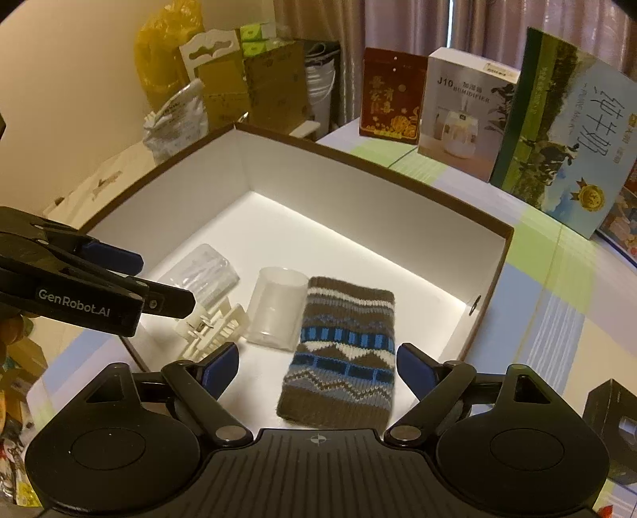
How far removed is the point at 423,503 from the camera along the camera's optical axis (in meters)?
0.04

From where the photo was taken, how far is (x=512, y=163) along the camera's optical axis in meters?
0.36

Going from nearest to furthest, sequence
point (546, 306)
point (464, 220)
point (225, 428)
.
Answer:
point (225, 428), point (464, 220), point (546, 306)

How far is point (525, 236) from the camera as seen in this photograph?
34.3 cm

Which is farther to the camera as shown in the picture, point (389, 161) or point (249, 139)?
point (389, 161)

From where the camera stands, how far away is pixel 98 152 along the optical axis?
3.599 feet

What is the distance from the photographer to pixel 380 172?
0.828 feet

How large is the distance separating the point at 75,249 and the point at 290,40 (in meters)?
1.35

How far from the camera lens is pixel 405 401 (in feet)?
0.78

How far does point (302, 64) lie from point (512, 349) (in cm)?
129.4

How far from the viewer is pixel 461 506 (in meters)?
0.03

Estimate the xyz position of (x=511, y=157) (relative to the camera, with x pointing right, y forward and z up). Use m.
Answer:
(0.289, 0.351, 0.175)

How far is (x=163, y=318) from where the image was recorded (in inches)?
11.95

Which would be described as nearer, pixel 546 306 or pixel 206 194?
pixel 546 306

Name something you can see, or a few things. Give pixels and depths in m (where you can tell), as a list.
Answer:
- clear plastic case [203, 271]
- black box [613, 414]
- frosted plastic cup [275, 311]: 0.282 m
- brown-rimmed white box [358, 163]: 0.262 m

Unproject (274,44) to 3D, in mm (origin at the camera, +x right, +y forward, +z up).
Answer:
(-183, 970, 975)

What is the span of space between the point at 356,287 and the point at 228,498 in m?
0.26

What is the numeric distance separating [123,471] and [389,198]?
27.3 cm
